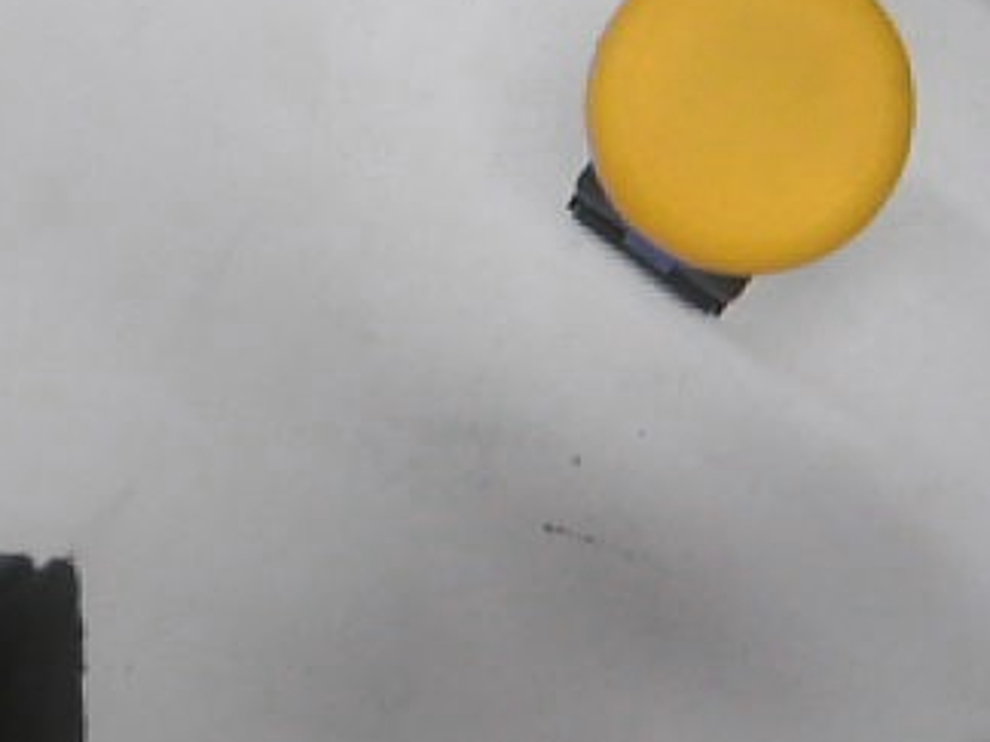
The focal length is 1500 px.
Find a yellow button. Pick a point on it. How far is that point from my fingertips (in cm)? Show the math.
Where the fingertips would meet: at (601, 739), depth ≈ 11.6 cm
Yellow button: at (750, 74), depth ≈ 17.4 cm
Ahead = object depth - fingertip depth = 17.4 - 11.6 = 5.8 cm
Right of the fingertips ≈ 1.7 cm
Down from the fingertips ≈ -6.0 cm
Total distance = sqrt(ahead^2 + right^2 + down^2) = sqrt(5.8^2 + 1.7^2 + (-6.0)^2) = 8.5 cm
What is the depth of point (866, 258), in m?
0.25
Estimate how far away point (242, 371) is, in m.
0.25
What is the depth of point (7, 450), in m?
0.25
